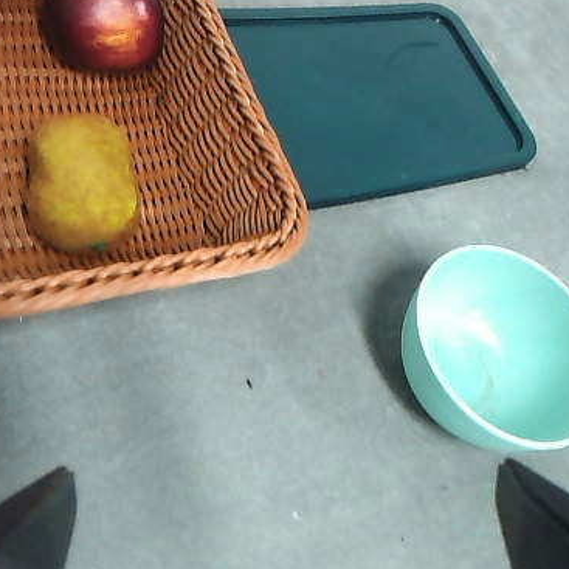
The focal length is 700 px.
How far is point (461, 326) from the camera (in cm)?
45.1
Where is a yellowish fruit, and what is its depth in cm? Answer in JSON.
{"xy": [79, 183], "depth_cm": 33.1}
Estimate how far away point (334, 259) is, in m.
0.439
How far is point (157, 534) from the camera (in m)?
0.326
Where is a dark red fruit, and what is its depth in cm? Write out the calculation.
Location: (104, 14)
Opposite edges: (48, 30), (158, 2)
Size in the image = √((158 − 48)² + (30 − 2)²) = 114 px
Actual size ≈ 6.5 cm
Depth = focal length × actual size / size in the image = 700 × 6.5 / 114 = 39.9 cm
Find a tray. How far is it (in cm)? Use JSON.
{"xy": [379, 96], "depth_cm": 51.8}
